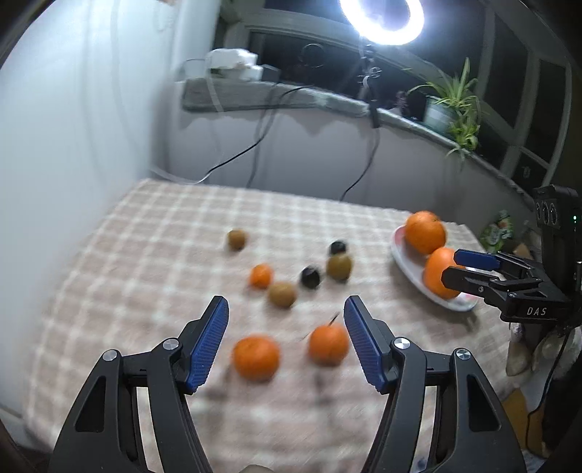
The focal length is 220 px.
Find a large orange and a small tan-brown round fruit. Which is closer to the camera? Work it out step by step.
Large orange: pixel (425, 234), depth ≈ 27.8 cm
Small tan-brown round fruit: pixel (282, 293), depth ≈ 21.4 cm
Depths: 21.4 < 27.8
Answer: small tan-brown round fruit
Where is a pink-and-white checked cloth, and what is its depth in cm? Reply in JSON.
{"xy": [154, 263], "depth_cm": 23.2}
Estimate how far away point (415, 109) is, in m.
0.951
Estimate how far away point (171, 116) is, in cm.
42.1
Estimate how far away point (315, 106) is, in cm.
41.5
